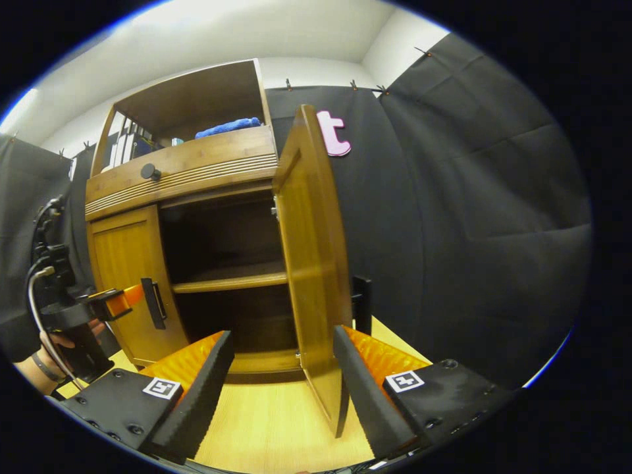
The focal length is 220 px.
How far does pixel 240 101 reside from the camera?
0.67 meters

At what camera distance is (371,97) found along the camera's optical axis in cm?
98.1

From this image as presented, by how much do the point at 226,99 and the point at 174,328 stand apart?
928 mm

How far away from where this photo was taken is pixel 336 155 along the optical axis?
92.5 centimetres

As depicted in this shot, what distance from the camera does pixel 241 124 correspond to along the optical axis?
0.43 metres

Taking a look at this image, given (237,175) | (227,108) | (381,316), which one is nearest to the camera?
(237,175)

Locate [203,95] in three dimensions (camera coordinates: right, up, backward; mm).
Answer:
(-393, 635, -551)

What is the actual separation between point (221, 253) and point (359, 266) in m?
0.59

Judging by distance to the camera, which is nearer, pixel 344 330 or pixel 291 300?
pixel 344 330

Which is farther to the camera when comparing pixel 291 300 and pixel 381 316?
pixel 381 316

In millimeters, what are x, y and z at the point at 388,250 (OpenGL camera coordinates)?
(344, -69, -956)

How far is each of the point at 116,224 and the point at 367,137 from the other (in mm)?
1121

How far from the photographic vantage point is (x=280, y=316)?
31.39 inches

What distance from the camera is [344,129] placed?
94.2 cm

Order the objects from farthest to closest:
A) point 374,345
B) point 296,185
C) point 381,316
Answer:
point 381,316 → point 296,185 → point 374,345

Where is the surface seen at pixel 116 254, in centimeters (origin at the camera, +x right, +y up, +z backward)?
(-46.7, -4.5, -33.1)

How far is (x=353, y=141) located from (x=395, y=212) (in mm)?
446

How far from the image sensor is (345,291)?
15.1cm

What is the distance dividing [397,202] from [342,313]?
3.083 feet

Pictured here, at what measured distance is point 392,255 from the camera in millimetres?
959

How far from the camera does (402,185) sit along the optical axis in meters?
0.98

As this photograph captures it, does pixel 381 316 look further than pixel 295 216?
Yes

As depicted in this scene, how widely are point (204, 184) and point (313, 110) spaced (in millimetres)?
337
